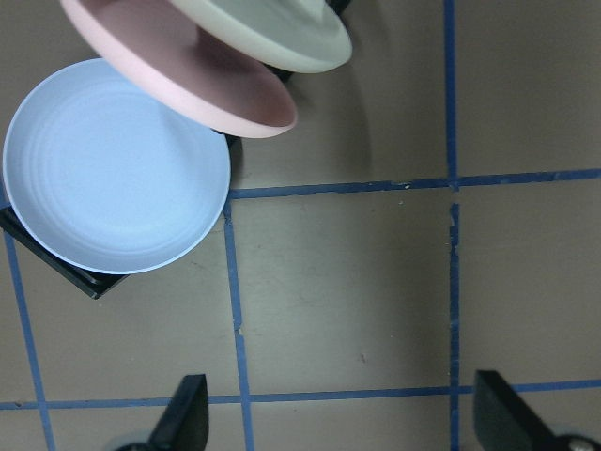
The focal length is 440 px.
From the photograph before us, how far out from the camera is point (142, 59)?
241 millimetres

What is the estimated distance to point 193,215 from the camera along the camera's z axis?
435 millimetres

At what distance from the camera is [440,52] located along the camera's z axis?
432mm

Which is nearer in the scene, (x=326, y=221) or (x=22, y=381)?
(x=326, y=221)

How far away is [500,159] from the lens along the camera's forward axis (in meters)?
0.45

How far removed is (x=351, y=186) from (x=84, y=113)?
0.28m

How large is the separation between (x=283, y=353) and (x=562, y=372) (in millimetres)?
320

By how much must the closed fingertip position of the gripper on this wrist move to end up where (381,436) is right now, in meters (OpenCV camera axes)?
(0.081, 0.191, 0.356)

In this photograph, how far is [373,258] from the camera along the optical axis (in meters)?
0.47

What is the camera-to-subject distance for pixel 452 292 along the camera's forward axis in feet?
1.57

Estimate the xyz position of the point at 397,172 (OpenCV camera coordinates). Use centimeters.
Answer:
(9.9, -5.7, 45.6)

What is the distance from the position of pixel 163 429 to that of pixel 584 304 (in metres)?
0.51

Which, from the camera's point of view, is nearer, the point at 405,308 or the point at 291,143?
the point at 291,143

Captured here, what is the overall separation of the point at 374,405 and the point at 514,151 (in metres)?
0.32

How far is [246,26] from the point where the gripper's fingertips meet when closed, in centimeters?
18.1

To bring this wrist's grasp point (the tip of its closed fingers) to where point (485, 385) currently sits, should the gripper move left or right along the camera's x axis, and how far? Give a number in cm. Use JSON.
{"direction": "right", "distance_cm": 4.4}

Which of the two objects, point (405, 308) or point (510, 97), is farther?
point (405, 308)

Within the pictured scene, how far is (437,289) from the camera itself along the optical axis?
48.0 cm

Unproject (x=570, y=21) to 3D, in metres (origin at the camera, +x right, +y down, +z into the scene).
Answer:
(0.262, -0.202, 0.424)

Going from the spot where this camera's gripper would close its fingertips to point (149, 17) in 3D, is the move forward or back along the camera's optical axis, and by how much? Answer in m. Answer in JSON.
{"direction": "forward", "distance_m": 0.138}

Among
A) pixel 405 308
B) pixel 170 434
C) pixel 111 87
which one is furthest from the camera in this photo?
pixel 405 308

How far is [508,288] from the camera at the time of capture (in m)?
0.48

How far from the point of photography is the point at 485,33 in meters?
0.43

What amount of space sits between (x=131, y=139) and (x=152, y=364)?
0.26 meters

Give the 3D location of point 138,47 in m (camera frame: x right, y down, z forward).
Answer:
(-0.096, -0.106, 0.255)

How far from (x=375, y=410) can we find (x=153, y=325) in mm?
274

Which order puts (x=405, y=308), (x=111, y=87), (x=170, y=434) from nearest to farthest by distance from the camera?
(x=170, y=434) < (x=111, y=87) < (x=405, y=308)
